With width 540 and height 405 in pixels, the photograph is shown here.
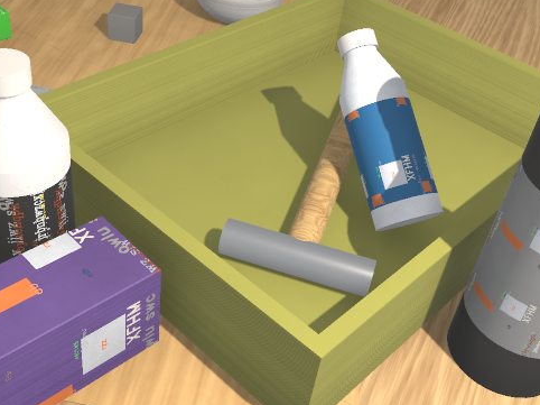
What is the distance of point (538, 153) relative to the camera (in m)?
0.387

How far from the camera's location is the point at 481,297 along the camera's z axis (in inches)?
17.71

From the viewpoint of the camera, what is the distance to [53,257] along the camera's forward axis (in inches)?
16.59

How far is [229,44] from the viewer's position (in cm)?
65.6

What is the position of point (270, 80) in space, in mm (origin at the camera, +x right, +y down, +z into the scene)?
(0, -124, 734)

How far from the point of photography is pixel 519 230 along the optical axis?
40.8cm

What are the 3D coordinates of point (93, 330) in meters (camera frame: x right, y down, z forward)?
(-0.101, 0.073, 0.408)

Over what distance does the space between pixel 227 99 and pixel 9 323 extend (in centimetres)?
37.0

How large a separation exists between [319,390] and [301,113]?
34.3cm

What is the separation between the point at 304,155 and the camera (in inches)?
25.22

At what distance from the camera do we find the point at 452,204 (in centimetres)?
61.1

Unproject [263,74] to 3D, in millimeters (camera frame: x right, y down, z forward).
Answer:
(-6, -127, 721)

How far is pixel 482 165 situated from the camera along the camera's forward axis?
66.1 cm

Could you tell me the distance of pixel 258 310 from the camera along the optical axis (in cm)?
40.1
